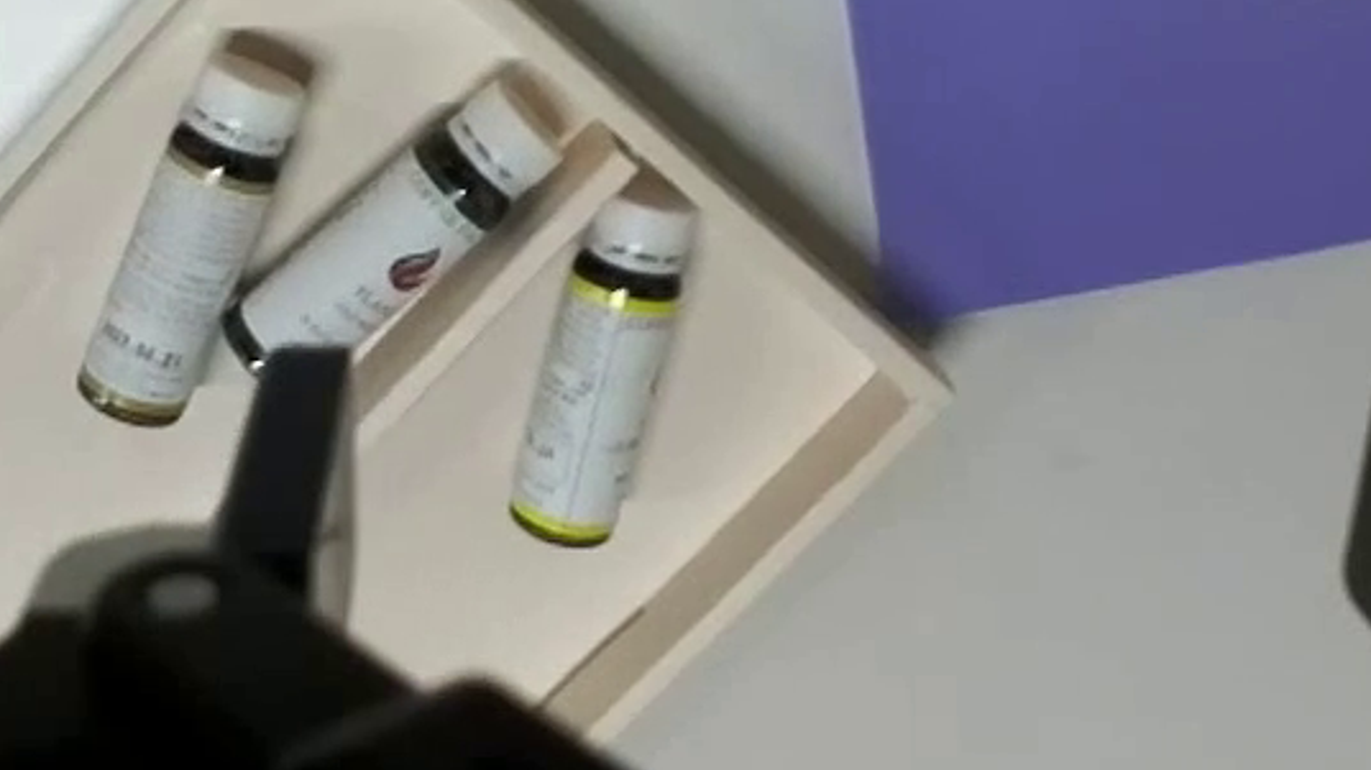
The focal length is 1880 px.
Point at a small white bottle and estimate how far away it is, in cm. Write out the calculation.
Pixel: (216, 175)
Edge pixels: (123, 421), (260, 60)
Apparent span = √((260 - 123)² + (421 - 60)²) = 386 px
Real span ≈ 8.1 cm
Depth = focal length · real span / apparent span = 1880 · 8.1 / 386 = 39.5 cm
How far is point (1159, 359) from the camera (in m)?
0.421
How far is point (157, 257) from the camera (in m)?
0.378
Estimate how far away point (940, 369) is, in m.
0.399
